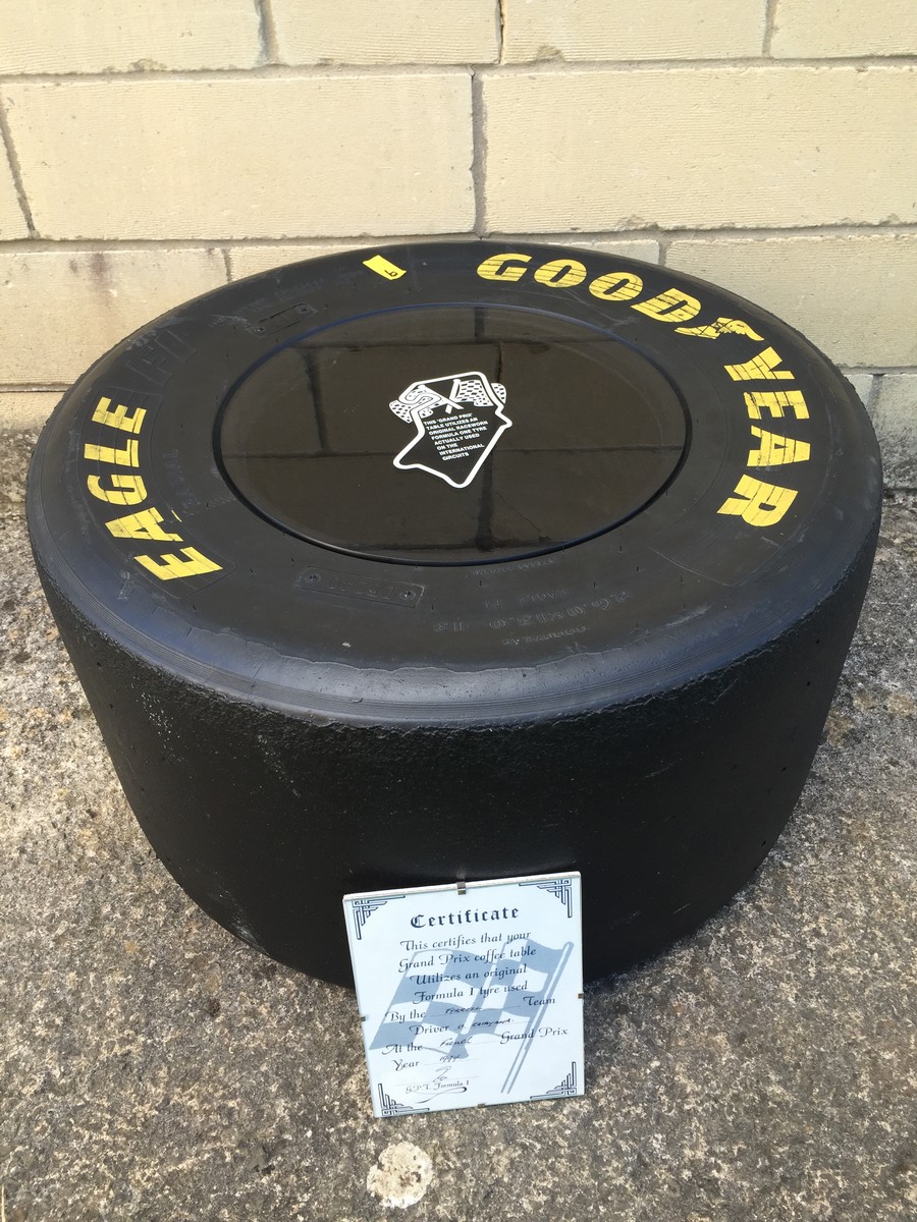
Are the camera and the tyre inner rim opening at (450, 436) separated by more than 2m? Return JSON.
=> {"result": false}
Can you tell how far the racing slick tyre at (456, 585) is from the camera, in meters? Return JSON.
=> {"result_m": 1.16}
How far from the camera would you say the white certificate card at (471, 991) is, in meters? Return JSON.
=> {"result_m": 1.23}
